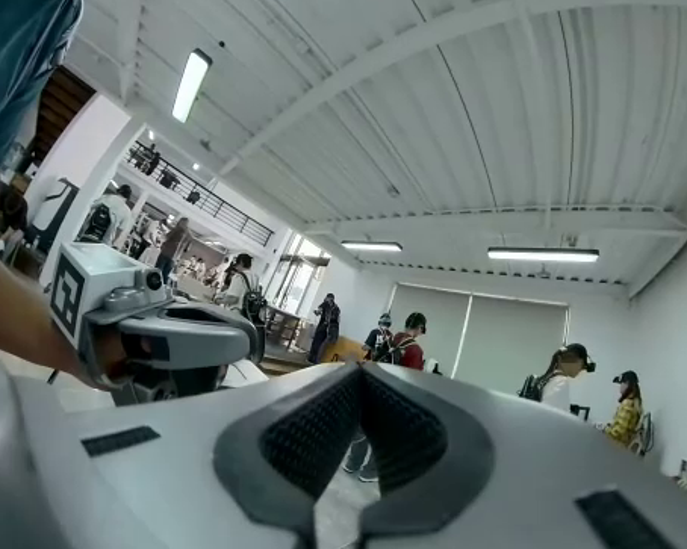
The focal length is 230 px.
The camera is separated from point (x=460, y=338) by 3.81m.
Between point (x=392, y=217) and point (x=436, y=277), the nearer to the camera turns out to be point (x=392, y=217).
Comparing how far point (x=441, y=336) and point (x=300, y=138) are from the camera, the farther is point (x=441, y=336).
As far as I can tell, point (x=220, y=341) is 0.22m from the camera.
The estimated depth of point (x=182, y=102) from the camera is 1.64m.
The real-world distance between point (x=392, y=217) and point (x=460, y=338) is approximately 2.57m.
